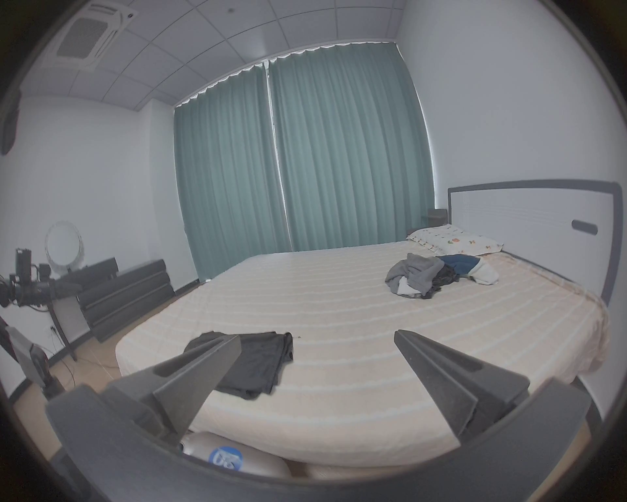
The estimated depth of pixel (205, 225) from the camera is 82.1 in.
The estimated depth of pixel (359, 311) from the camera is 22.5 in.
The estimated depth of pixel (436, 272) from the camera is 23.5 in.
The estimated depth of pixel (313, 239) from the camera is 75.5 in.
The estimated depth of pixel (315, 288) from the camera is 31.6 in.
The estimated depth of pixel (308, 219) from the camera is 73.7 in.
